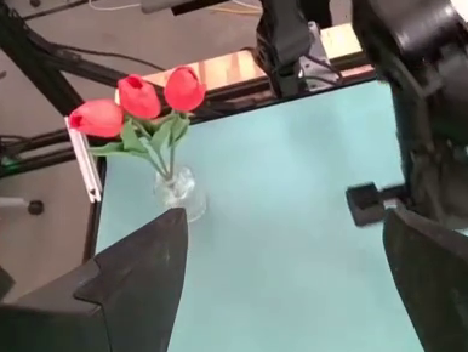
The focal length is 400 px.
Are my fingertips within 0.36 m of the red-headed flower at x=97, y=115?
Yes.
Are my fingertips within 0.3 m of the red flower at x=186, y=90?
Yes.
Are my fingertips within 0.1 m of the leaf at x=165, y=128?
No.
